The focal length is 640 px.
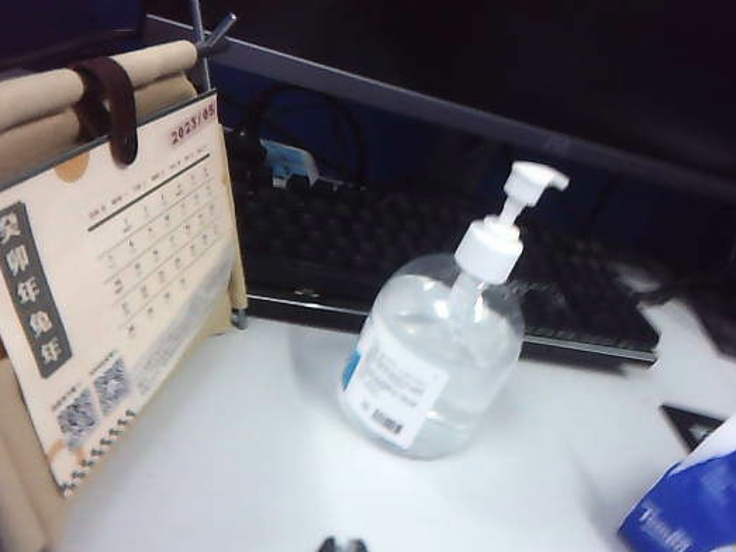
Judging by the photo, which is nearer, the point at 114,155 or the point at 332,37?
the point at 114,155

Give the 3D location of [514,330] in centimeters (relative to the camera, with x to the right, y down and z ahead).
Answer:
(7.7, 2.9, 33.2)

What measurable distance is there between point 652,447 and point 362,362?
240mm

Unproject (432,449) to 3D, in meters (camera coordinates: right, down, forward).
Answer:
(0.036, 0.096, 0.349)

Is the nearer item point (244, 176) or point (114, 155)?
point (114, 155)

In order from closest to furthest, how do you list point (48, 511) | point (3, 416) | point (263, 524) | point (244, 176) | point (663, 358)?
point (3, 416) → point (48, 511) → point (263, 524) → point (244, 176) → point (663, 358)

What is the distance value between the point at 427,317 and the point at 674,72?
1.071 ft

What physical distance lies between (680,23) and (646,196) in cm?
27.5

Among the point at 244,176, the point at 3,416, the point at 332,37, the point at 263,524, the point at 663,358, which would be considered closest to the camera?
the point at 3,416

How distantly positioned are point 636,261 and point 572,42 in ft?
1.15

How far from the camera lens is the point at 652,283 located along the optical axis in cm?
70.9

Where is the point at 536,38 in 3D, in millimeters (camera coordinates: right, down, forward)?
(117, -164, 442)

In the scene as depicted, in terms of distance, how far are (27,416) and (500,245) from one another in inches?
8.43

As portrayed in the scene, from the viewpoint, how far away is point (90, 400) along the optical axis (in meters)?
0.25

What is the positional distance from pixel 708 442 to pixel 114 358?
300 mm

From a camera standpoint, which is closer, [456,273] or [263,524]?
[263,524]

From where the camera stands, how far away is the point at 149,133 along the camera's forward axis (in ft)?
0.90

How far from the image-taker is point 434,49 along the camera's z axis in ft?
1.38

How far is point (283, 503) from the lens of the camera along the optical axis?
0.30 metres

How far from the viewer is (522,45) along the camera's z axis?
44.0 cm

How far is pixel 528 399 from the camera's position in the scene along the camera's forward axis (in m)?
0.44

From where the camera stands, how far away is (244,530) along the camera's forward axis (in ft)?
0.92

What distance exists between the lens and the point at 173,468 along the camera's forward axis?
0.966 ft
